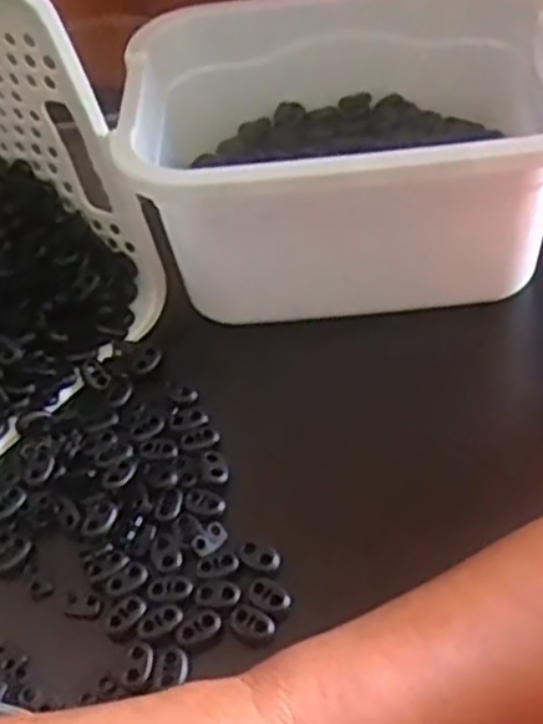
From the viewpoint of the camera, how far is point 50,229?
1.726 feet

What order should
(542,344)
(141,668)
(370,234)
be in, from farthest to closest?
(542,344) > (370,234) > (141,668)

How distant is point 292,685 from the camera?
0.28 meters

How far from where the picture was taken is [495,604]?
30.4cm

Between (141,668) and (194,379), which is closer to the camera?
(141,668)

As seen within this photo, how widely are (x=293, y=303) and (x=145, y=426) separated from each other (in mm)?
114

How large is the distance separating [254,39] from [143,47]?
0.243 feet

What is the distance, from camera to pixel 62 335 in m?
0.50

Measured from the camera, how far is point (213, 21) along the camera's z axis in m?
0.54

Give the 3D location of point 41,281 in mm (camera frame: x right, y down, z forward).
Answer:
(-133, -46, 500)

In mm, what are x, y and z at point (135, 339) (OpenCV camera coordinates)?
(-82, -13, 517)

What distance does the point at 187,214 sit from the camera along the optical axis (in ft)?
1.46

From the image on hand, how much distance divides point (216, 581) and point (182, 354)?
0.15m

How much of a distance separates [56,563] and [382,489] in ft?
0.59

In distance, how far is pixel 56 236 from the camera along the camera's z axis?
0.53m

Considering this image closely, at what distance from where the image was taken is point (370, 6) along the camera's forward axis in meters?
0.53

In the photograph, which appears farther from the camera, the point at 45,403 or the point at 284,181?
the point at 45,403

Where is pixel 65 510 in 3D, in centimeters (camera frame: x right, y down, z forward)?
(-10.5, 7.6, 43.4)

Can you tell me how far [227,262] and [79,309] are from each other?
9.7 centimetres

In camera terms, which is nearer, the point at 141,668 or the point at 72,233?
the point at 141,668

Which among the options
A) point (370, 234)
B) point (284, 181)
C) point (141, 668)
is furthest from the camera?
point (370, 234)

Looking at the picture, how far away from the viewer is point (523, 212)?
1.473ft

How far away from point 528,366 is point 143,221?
0.791 feet
